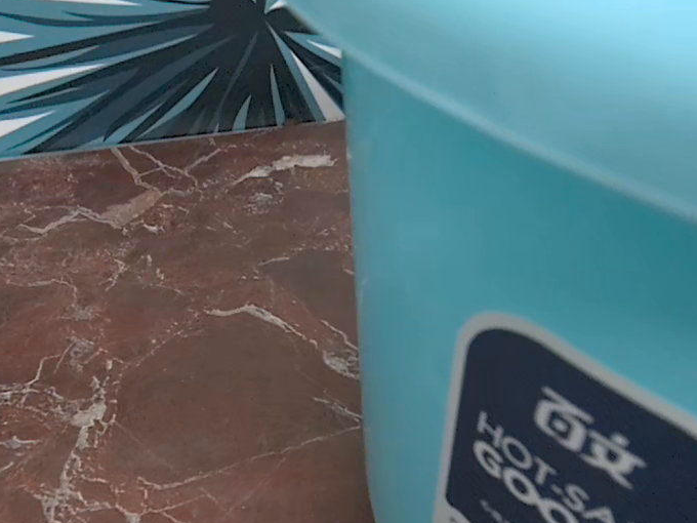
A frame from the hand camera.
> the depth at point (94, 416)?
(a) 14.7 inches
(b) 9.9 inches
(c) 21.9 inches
b
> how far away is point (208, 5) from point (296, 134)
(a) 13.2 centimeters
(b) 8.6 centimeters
b
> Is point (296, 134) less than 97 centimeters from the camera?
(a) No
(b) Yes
b
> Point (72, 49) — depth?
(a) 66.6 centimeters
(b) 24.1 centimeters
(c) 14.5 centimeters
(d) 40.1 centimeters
d
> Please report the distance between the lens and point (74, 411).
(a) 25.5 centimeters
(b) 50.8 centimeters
a
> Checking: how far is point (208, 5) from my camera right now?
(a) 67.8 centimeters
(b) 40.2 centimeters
b
